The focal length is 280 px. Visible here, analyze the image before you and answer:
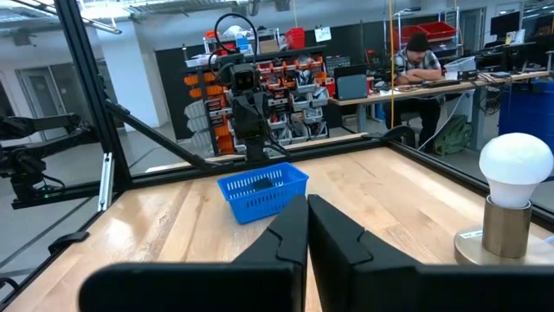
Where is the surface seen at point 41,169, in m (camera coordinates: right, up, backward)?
(-0.630, -0.031, -0.740)

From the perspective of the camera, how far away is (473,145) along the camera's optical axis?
2.65 metres

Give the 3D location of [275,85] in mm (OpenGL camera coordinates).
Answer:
(-24, 576, -2244)

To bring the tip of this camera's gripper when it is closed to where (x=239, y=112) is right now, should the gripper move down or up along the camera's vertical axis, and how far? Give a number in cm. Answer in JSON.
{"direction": "up", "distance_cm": 11.4}

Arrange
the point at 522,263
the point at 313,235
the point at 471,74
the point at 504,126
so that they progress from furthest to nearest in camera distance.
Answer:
the point at 504,126, the point at 471,74, the point at 522,263, the point at 313,235

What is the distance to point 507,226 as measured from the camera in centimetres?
29.7

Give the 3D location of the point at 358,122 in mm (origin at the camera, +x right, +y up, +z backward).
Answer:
(716, 312, -2511)

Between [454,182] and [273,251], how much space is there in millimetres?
570

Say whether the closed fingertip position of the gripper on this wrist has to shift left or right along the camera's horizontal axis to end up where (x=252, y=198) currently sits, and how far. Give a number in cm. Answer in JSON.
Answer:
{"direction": "left", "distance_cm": 5.5}

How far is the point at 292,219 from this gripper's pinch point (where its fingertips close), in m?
0.03

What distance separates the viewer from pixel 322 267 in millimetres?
81

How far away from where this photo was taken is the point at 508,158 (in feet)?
0.90

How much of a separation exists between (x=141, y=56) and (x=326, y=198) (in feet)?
15.63

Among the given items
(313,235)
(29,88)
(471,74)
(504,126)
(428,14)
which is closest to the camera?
(313,235)

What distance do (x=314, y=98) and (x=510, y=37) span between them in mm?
2832

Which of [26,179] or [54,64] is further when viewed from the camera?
[54,64]

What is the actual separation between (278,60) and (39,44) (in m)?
4.13

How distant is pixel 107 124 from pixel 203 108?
1952mm

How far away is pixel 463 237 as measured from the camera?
349 millimetres

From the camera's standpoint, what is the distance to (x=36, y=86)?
422.0 centimetres

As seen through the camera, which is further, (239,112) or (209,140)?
(209,140)

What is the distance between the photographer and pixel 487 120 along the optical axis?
2.67 m

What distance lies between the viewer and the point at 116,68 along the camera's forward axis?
442.5 centimetres

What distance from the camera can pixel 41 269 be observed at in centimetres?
44.4

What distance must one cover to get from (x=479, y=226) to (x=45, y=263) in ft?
2.20

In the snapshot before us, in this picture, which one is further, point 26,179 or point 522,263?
point 26,179

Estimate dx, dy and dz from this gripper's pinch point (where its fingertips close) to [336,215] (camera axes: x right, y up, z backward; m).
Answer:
(0.007, 0.001, 0.025)
